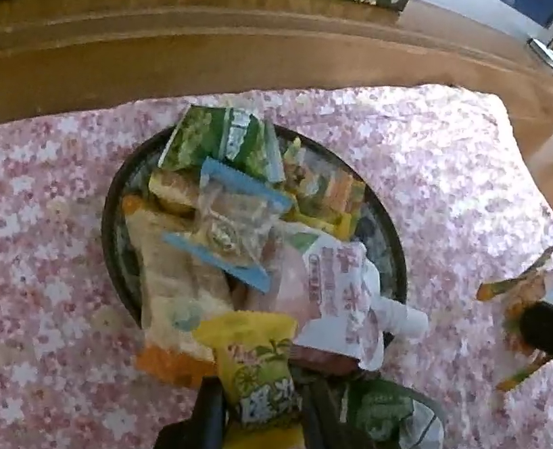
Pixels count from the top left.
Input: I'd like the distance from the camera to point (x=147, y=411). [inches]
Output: Approx. 6.3 in.
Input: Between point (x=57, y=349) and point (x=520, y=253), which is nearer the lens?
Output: Point (x=57, y=349).
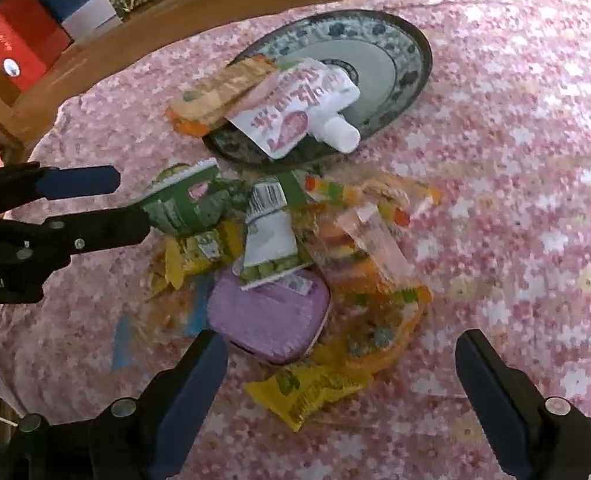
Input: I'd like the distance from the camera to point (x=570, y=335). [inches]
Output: Approx. 4.3 in.
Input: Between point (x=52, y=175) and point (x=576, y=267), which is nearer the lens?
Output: Point (x=576, y=267).
